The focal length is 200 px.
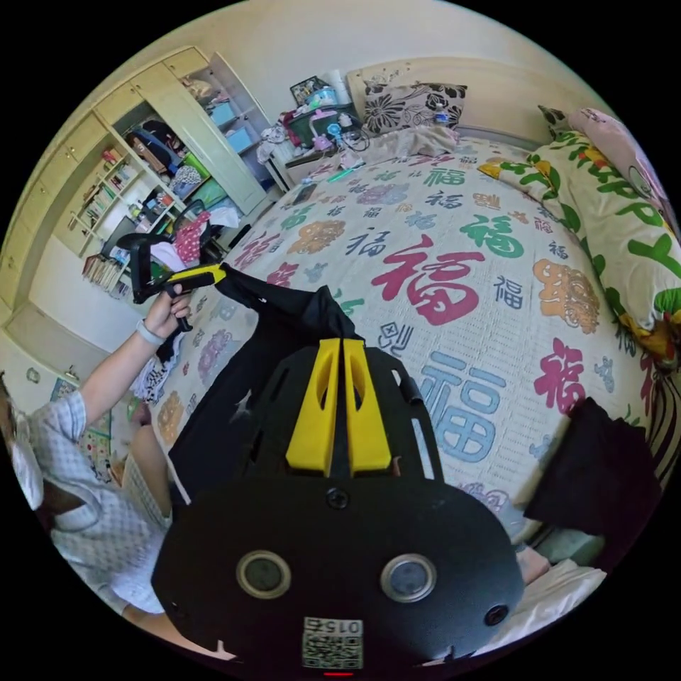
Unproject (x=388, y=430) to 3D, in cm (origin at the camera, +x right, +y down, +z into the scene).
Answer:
(1.7, 3.1, 6.9)

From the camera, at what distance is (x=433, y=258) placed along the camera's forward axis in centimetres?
38.4

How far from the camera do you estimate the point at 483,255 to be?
1.124 feet

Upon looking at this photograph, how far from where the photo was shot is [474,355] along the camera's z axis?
0.921ft

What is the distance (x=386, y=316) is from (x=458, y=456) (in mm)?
267

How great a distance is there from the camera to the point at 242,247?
2.659 feet

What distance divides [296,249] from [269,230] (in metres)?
0.32

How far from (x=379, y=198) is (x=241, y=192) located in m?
2.22

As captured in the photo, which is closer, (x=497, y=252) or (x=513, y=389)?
(x=513, y=389)

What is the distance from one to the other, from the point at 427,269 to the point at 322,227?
408 mm

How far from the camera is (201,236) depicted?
927mm

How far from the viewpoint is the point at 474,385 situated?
26.5cm

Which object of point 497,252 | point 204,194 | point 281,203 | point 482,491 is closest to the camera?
point 482,491

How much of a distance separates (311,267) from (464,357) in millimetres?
431

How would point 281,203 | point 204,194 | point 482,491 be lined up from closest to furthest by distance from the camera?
point 482,491 < point 281,203 < point 204,194

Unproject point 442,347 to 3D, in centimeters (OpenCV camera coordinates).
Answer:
(16.7, 0.1, 30.6)

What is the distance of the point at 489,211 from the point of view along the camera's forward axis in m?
0.39

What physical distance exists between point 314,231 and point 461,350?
0.58 metres

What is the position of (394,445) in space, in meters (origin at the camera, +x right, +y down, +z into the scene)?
(0.018, 0.035, 0.063)

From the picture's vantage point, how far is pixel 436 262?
37.8 cm

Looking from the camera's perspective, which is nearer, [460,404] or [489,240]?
[460,404]

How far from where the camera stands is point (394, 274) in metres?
0.40
